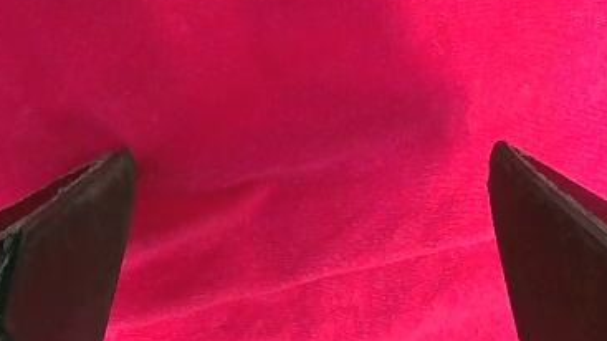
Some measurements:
The distance separating the red cloth @ column 311, row 35 from the fingertips is 30mm.
